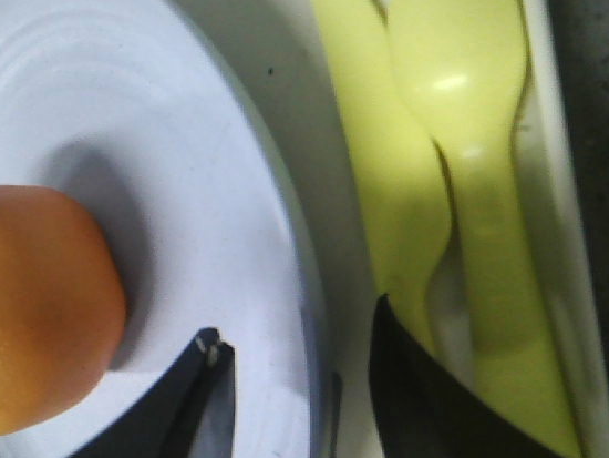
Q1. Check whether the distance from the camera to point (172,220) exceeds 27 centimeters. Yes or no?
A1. no

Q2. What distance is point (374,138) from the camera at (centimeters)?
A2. 11.8

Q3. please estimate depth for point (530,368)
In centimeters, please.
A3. 10.6

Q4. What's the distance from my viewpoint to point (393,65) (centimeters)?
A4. 11.2

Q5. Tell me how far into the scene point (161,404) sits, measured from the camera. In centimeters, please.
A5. 8.3

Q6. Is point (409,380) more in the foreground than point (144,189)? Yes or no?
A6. yes

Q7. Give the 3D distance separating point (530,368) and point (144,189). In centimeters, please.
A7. 11.3

